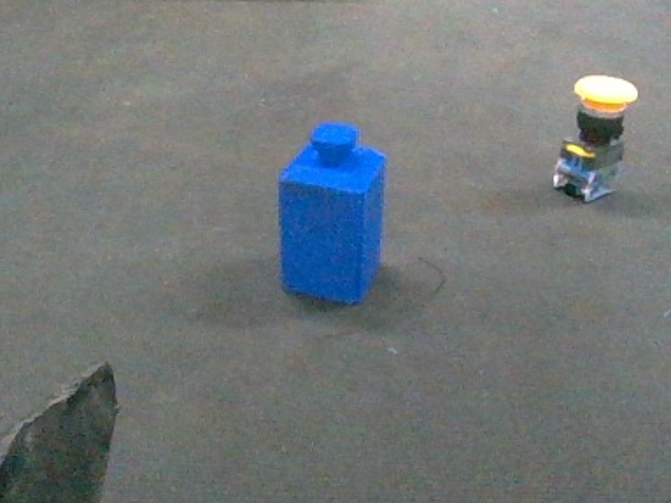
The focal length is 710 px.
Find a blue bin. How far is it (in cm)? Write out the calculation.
Location: (331, 190)
Opposite edges: (327, 298), (334, 123)
Apparent span = √((334 - 327)² + (298 - 123)²) = 175 px
Actual span ≈ 9.4 cm
Depth = focal length × actual span / apparent span = 710 × 9.4 / 175 = 38.1 cm
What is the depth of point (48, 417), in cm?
8.4
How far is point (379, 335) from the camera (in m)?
0.366
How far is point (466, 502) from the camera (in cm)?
28.4
